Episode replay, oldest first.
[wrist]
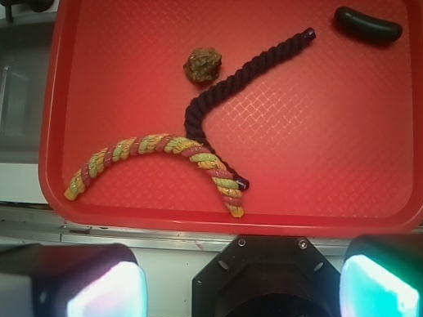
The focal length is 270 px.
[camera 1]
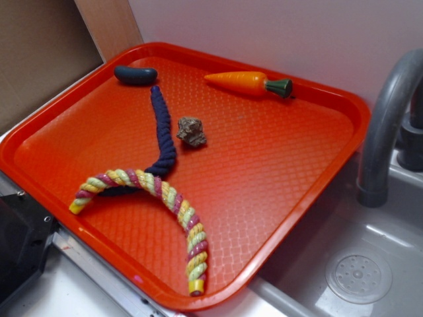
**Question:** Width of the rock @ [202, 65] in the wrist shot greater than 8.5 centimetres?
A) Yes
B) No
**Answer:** B

